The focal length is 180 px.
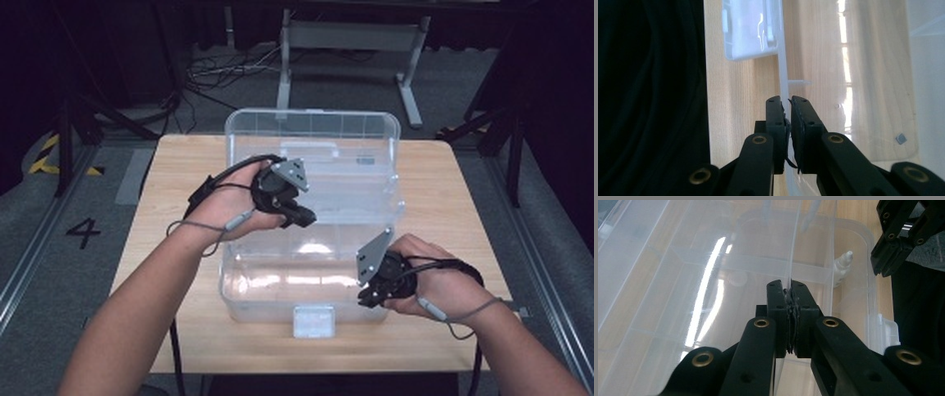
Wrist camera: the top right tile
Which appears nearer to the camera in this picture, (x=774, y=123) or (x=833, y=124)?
(x=774, y=123)

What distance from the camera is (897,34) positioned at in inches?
8.83

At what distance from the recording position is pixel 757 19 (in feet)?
0.480

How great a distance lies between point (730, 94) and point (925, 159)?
0.839 feet

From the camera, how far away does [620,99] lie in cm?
19.8

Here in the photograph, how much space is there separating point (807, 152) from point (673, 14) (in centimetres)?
27.4

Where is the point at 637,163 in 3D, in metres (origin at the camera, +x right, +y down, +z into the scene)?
(-0.167, 0.083, 0.221)

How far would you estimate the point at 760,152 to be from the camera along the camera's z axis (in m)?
0.060

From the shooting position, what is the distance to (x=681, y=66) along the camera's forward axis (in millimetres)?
249

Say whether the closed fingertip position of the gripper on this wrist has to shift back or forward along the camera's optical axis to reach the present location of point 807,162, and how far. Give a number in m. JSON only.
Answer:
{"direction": "back", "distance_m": 0.039}

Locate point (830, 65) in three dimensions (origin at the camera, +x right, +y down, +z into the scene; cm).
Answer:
(7.4, -4.0, 22.1)

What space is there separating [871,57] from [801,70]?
89mm

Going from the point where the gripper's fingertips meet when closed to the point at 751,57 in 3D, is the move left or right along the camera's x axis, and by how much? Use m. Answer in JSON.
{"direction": "left", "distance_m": 0.025}

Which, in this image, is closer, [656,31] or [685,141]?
[656,31]

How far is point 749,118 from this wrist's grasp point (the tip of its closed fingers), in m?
0.111

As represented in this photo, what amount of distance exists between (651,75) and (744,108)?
0.122 meters

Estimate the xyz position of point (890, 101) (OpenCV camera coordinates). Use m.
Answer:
(0.150, 0.005, 0.221)

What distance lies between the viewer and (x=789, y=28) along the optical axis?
0.724ft

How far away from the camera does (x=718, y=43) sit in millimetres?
218

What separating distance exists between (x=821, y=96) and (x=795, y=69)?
46 mm

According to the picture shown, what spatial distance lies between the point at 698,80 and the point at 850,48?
21.5 cm

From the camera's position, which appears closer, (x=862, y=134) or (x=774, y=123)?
(x=774, y=123)

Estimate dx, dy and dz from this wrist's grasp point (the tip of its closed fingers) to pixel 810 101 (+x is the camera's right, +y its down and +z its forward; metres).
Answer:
(0.040, -0.002, 0.106)

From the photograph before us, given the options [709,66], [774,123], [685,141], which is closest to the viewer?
[774,123]

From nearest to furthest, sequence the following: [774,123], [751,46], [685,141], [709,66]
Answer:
[774,123] → [751,46] → [709,66] → [685,141]

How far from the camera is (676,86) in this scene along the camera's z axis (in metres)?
0.243

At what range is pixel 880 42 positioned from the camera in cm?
22.3
